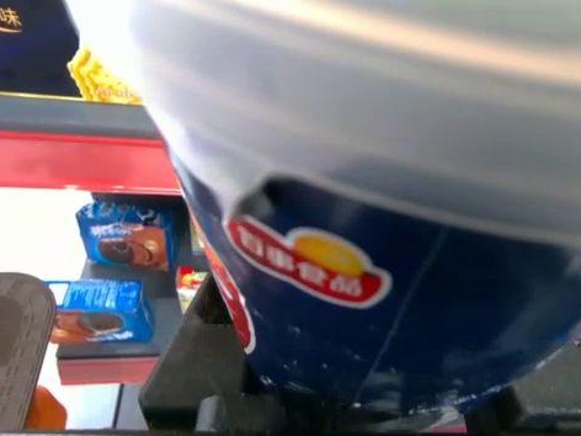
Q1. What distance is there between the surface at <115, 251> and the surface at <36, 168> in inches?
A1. approximately 14.6 inches

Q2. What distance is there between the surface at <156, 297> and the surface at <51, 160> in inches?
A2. approximately 15.0 inches

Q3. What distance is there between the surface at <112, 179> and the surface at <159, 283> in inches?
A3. approximately 14.7 inches

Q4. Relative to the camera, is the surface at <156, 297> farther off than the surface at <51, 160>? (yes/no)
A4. yes

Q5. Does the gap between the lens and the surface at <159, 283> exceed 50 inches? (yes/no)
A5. no

